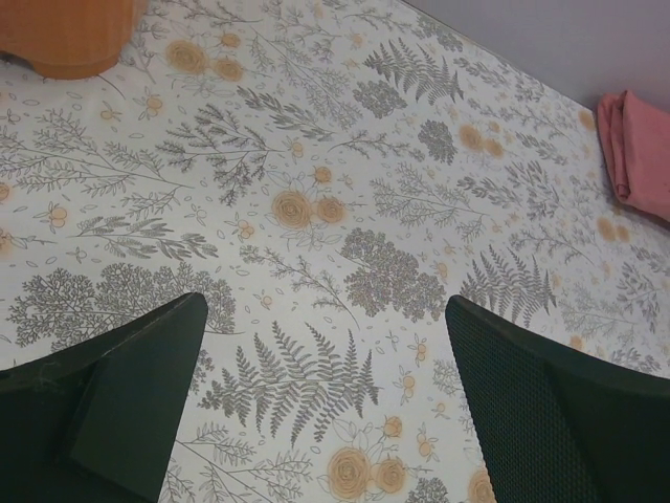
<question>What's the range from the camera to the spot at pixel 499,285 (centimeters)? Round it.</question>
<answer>48 cm.</answer>
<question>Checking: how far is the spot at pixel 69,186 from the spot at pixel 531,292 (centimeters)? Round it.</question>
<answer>49 cm.</answer>
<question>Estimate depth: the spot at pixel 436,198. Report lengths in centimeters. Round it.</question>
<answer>48 cm.</answer>
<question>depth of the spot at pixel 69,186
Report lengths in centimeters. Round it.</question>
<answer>32 cm.</answer>
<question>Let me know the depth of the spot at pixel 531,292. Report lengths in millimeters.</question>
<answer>496 mm.</answer>
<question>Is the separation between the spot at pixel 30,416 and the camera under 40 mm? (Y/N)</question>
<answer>N.</answer>
